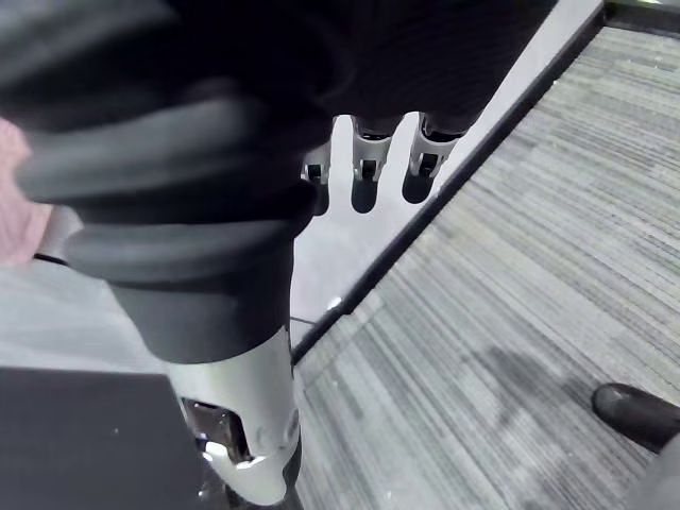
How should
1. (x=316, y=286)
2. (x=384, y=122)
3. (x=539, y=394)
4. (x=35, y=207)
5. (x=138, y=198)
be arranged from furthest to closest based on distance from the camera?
1. (x=316, y=286)
2. (x=539, y=394)
3. (x=35, y=207)
4. (x=384, y=122)
5. (x=138, y=198)

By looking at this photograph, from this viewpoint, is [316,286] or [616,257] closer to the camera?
[616,257]

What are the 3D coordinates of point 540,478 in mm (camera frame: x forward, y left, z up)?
(491, -322, -330)

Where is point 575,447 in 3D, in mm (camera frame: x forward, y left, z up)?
(477, -367, -275)

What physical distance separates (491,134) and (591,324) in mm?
428

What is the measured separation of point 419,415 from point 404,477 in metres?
0.12

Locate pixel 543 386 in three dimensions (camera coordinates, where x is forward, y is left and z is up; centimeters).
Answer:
(52.1, -34.5, -19.7)

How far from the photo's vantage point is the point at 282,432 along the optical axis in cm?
7.5

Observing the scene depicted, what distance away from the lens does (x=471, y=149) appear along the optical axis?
0.70 meters

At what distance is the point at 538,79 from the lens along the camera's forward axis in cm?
66.8

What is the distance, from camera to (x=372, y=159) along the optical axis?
0.513 feet

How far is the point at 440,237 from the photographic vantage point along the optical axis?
0.72 meters

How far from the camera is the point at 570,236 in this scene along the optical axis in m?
0.57

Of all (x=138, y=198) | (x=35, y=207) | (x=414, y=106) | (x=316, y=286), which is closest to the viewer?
(x=138, y=198)

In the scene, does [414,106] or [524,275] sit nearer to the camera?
[414,106]

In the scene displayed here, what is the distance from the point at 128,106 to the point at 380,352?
0.73m

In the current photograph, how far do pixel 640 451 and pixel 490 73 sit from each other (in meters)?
0.62

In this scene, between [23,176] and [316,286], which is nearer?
[23,176]

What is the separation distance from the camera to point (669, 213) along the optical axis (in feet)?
1.63

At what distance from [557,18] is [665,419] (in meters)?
0.70

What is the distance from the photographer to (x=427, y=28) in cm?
5.1

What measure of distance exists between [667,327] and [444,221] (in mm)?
405

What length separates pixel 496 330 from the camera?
59.3cm
